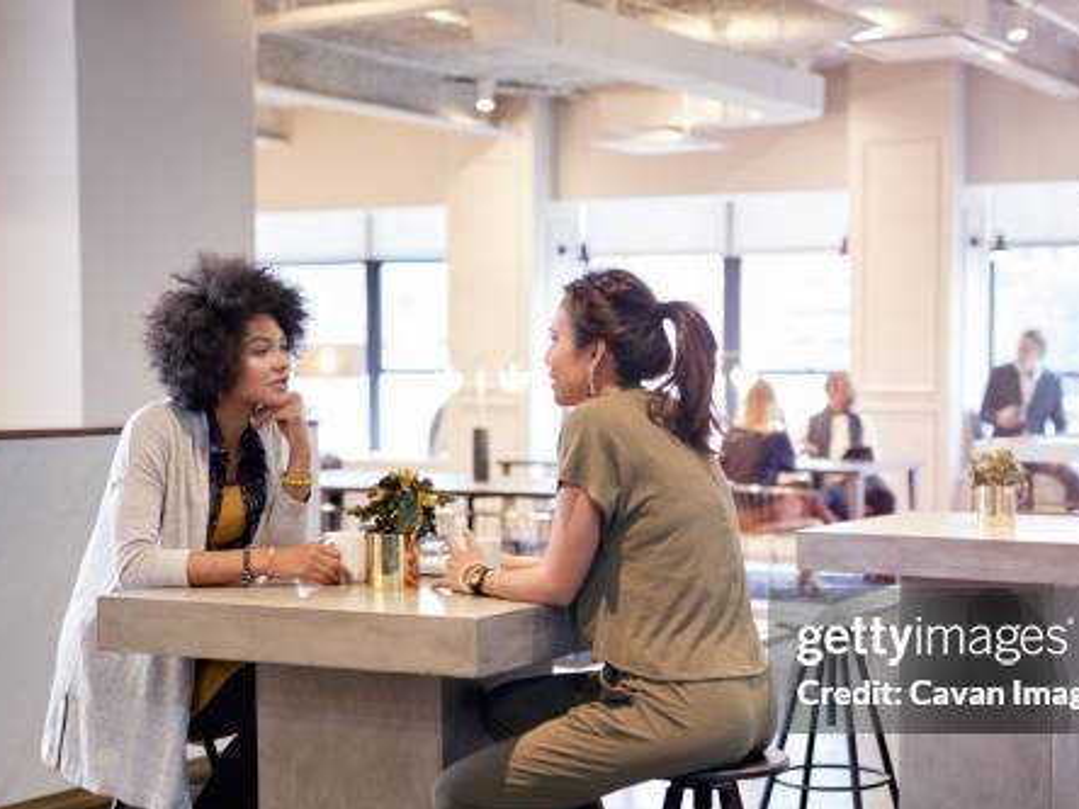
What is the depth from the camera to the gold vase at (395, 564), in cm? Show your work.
Edge pixels: (392, 533), (392, 590)
Real size parallel to the image plane: about 10.4 cm
Size in pixels = 590 - 533 = 57 px
Focal length: about 1920 px
Distance = focal length * real size / size in pixels = 1920 * 10.4 / 57 = 350.3 cm
